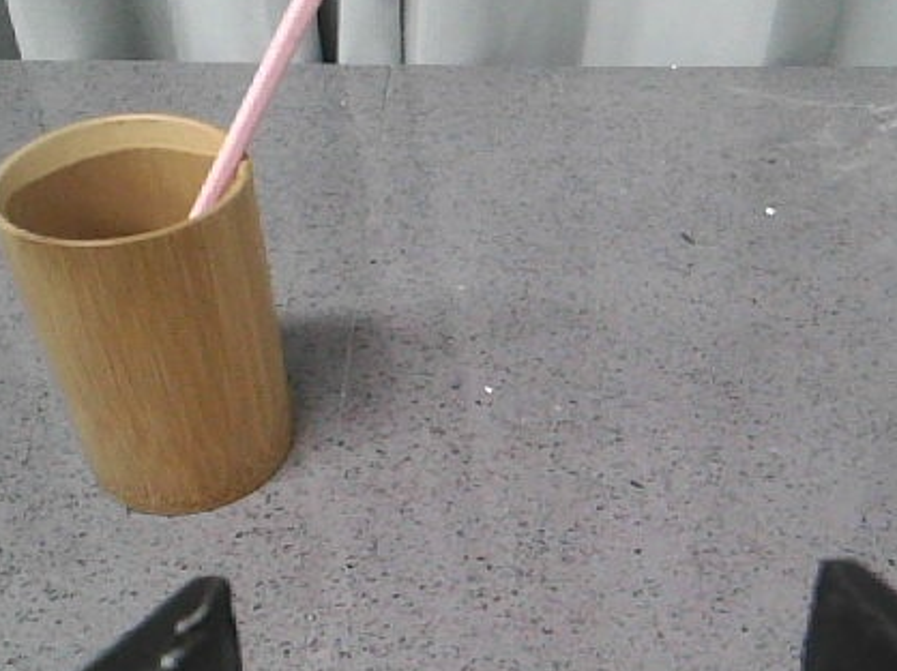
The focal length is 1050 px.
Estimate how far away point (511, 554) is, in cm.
39.7
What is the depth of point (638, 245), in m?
0.546
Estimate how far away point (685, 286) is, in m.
0.521
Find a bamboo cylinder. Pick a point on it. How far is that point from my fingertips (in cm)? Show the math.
Where the fingertips would meet: pixel (547, 648), depth ~ 11.7 cm
Bamboo cylinder: pixel (149, 299), depth ~ 33.2 cm
Forward = object depth - fingertip depth = 33.2 - 11.7 = 21.5 cm
Right of the fingertips ~ -11.9 cm
Down from the fingertips ~ -5.1 cm
Total distance = sqrt(forward**2 + right**2 + down**2) = sqrt(21.5**2 + (-11.9)**2 + (-5.1)**2) = 25.1 cm
